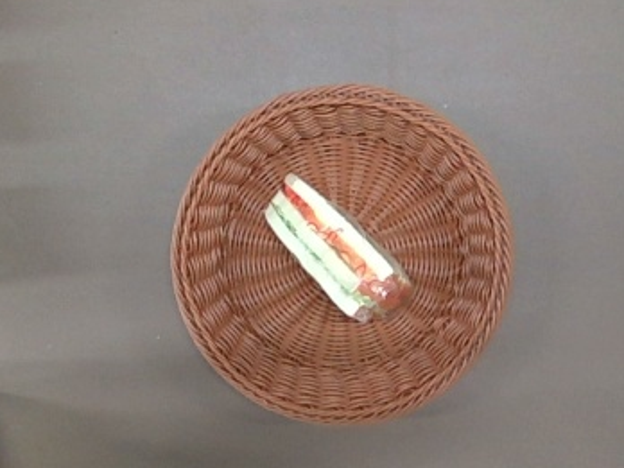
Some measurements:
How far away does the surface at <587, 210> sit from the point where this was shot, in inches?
24.3 inches
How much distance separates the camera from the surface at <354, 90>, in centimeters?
56.5 centimeters
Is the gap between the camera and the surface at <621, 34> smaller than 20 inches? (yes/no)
no
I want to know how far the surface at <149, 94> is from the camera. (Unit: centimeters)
61.5 centimeters
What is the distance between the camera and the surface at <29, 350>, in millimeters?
634 millimeters
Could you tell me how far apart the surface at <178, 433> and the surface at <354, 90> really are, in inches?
13.6 inches
